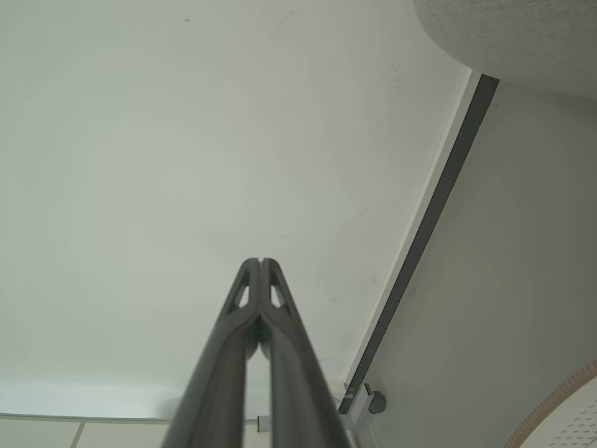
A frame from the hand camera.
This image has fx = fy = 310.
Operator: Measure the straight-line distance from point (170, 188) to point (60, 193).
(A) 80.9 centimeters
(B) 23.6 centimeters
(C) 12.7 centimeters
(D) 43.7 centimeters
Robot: B
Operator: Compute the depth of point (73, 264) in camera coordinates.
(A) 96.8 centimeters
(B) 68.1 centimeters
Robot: B
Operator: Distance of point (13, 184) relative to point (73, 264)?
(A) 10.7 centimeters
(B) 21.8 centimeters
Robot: B
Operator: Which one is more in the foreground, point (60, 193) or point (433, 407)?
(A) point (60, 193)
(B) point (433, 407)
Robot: A
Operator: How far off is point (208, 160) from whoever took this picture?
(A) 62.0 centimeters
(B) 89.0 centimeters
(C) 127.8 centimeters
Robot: A
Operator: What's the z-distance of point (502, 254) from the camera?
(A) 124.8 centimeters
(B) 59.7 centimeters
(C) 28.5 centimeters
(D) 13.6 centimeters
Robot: B
